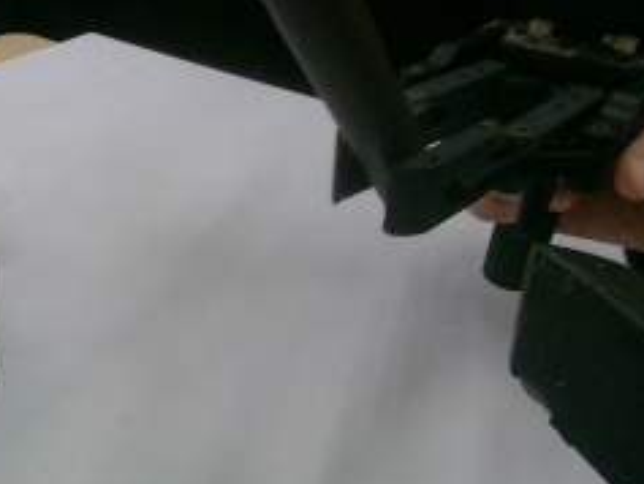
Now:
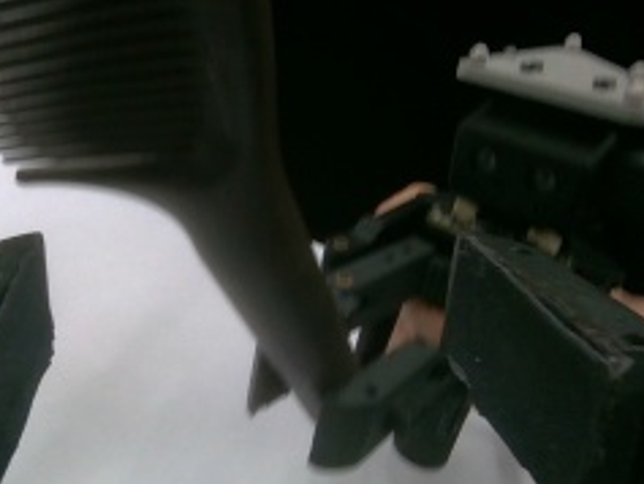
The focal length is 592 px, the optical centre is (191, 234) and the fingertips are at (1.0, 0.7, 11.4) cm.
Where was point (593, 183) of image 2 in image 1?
out of view
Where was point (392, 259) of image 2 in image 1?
[466, 75]
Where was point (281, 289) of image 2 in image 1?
[339, 46]
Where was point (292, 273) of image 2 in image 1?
[347, 32]
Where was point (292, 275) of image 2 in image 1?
[347, 34]
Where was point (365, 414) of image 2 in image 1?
[429, 180]
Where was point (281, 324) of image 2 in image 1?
[348, 92]
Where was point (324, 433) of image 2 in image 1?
[393, 203]
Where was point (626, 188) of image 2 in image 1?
out of view
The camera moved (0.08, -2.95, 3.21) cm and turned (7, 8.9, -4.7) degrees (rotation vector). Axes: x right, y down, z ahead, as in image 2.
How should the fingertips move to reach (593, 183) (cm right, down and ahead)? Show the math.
Match in image 1: out of view, so can't triangulate
Estimated depth ~ 17.7 cm
Right of the camera ~ 12.2 cm
Down from the camera ~ -1.5 cm
From the fingertips = (right, down, depth) - fingertips = (12.2, -1.5, 17.7) - (1.0, 0.7, 11.4) = (11.2, -2.2, 6.3) cm
If I closed now, would that point be between the fingertips? no
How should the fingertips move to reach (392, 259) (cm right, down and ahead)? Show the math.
Match in image 1: (466, 75)
Lens distortion: small
With the camera's turn undone = (466, 75) rotated by (-7, -8.9, 4.7) degrees = (364, 175)
Shift in y = 175 - 259 = -84 px
Pixels from centre = 175 - 234 = -59 px
Depth = (focal length * move down - pixels from centre * move ahead) / shift = (592 * (-2.95) - (-59) * 3.21) / (-84) = (-1746.4 - (-189.39)) / (-84) = -1557.01 / (-84) = 18.5 cm
Right of the camera = (x - centre x) * depth / focal length = (392 - 191) * 18.5 / 592 = 6.3 cm
Down from the camera = (y - centre y) * depth / focal length = (259 - 234) * 18.5 / 592 = 0.8 cm
From the fingertips = (right, down, depth) - fingertips = (6.3, 0.8, 18.5) - (1.0, 0.7, 11.4) = (5.3, 0.1, 7.1) cm
If I closed now, would that point be between the fingertips? no
